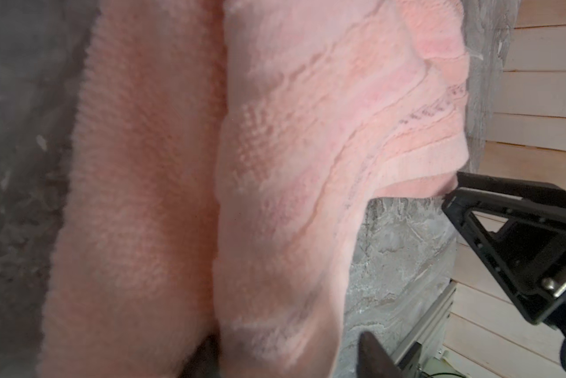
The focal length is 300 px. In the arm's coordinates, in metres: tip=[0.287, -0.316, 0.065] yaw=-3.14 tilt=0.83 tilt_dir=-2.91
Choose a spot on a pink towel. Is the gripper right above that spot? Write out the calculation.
Pink towel: at (313, 48)
Spot straight below the gripper: (286, 351)
Error right in the picture ≈ -0.003 m
Error up in the picture ≈ 0.082 m
Picture right, in the arm's axes = (cos(yaw), sin(yaw)) = (cos(-3.14), sin(-3.14)) = (-1.000, -0.002)
Picture up, in the arm's axes = (-sin(yaw), cos(yaw)) = (0.002, -1.000)
Move = error right × picture right + error up × picture up = -0.003 × (-1.000, -0.002) + 0.082 × (0.002, -1.000) = (0.003, -0.082) m
New position = tip + move = (0.287, -0.316) + (0.003, -0.082) = (0.290, -0.398) m
Distance to move = √(0.003² + (-0.082)²) = 0.082 m
Lined up (within 0.02 m)? 0.082 ≥ 0.02, so no
